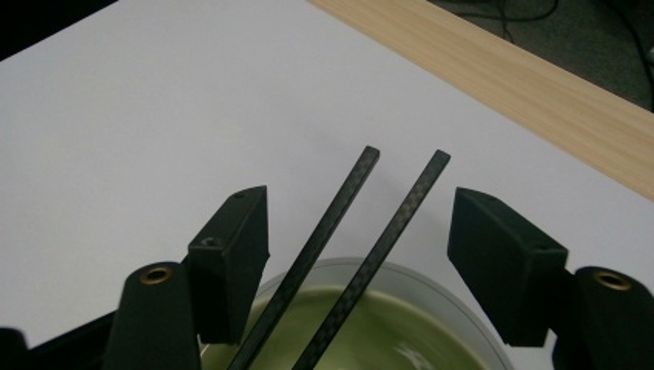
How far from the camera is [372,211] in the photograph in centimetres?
20.6

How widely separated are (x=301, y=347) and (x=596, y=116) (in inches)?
11.13

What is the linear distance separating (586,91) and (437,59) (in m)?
0.124

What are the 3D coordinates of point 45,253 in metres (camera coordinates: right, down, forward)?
(-0.170, 0.042, 0.201)

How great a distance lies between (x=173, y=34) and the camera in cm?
29.1

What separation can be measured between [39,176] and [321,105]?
20.0 centimetres

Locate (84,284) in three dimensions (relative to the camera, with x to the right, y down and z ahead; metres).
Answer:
(-0.140, 0.058, 0.192)

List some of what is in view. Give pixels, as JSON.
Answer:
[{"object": "chopsticks", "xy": [386, 232]}]

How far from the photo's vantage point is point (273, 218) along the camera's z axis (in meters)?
0.207

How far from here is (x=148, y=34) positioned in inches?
11.51

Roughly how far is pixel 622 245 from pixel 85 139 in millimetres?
353

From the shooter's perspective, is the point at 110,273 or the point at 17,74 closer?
the point at 110,273

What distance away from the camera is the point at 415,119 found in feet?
0.778

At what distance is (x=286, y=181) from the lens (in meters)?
0.218

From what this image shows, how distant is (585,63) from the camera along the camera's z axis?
1214 millimetres

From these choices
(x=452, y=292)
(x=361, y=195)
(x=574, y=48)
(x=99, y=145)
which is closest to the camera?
(x=452, y=292)

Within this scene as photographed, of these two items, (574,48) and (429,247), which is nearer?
(429,247)

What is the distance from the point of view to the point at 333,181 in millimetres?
217
